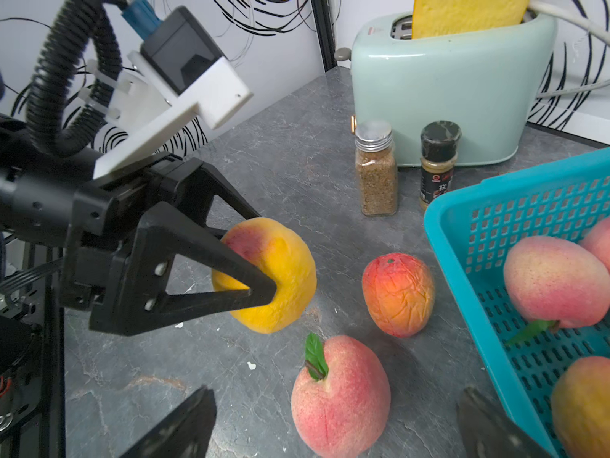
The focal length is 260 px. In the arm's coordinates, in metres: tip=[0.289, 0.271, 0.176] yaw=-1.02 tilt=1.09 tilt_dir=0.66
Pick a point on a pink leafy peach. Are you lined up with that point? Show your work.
Pink leafy peach: at (345, 407)
Where the gripper would land, going straight down: (367, 397)
Offset right in the picture ≈ -0.015 m
Offset up in the picture ≈ -0.005 m
Picture right, in the arm's axes = (cos(yaw), sin(yaw)) = (cos(-1.02), sin(-1.02)) = (0.523, -0.852)
Picture up, in the arm's axes = (-sin(yaw), cos(yaw)) = (0.852, 0.523)
Move = offset right · picture right + offset up · picture up = -0.015 · (0.523, -0.852) + (-0.005) · (0.852, 0.523) = (-0.012, 0.010) m
Goal = tip + move = (0.289, 0.271) + (-0.012, 0.010) = (0.277, 0.281) m
Distance to move = √((-0.012)² + 0.010²) = 0.016 m
Lined up (within 0.02 m)? 0.016 < 0.02, so yes
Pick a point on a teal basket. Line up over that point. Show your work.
Teal basket: at (531, 185)
Where the gripper would land, going straight down: (367, 397)
Offset right in the picture ≈ 0.152 m
Offset up in the picture ≈ 0.145 m
Picture right, in the arm's axes = (cos(yaw), sin(yaw)) = (cos(-1.02), sin(-1.02)) = (0.523, -0.852)
Picture up, in the arm's axes = (-sin(yaw), cos(yaw)) = (0.852, 0.523)
Move = offset right · picture right + offset up · picture up = 0.152 · (0.523, -0.852) + 0.145 · (0.852, 0.523) = (0.203, -0.054) m
Goal = tip + move = (0.289, 0.271) + (0.203, -0.054) = (0.492, 0.217) m
Distance to move = √(0.203² + (-0.054)²) = 0.210 m
Lined up to begin with (within 0.02 m)? 0.210 ≥ 0.02, so no
